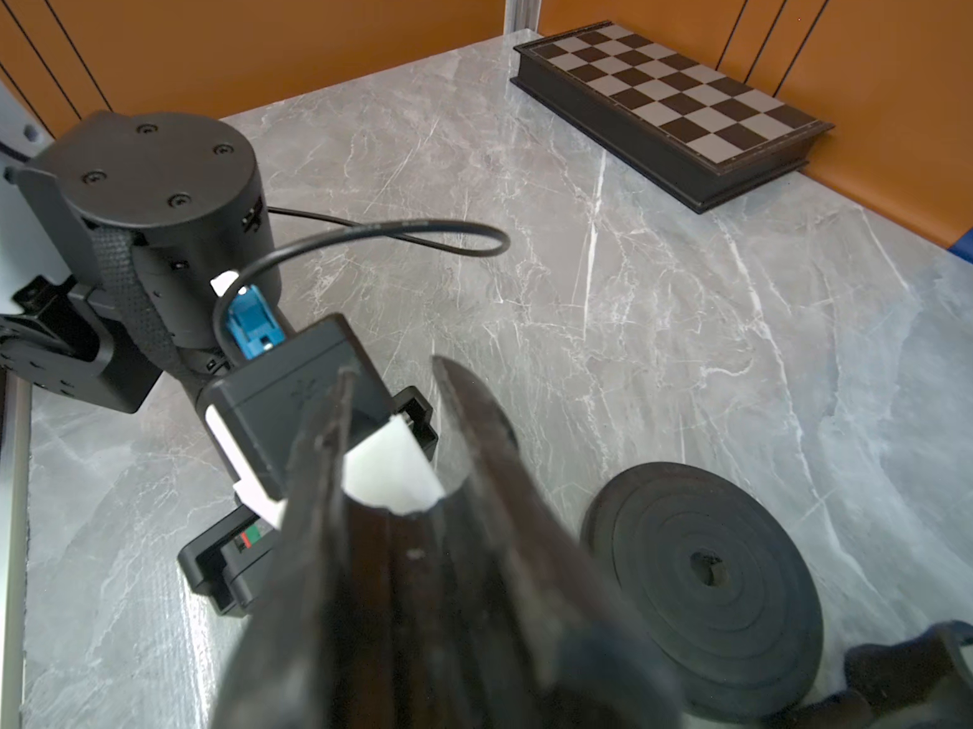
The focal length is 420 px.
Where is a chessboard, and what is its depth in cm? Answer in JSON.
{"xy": [606, 76], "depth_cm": 47.8}
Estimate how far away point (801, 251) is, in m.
0.36
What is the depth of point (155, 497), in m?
0.26
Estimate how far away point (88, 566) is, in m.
0.24
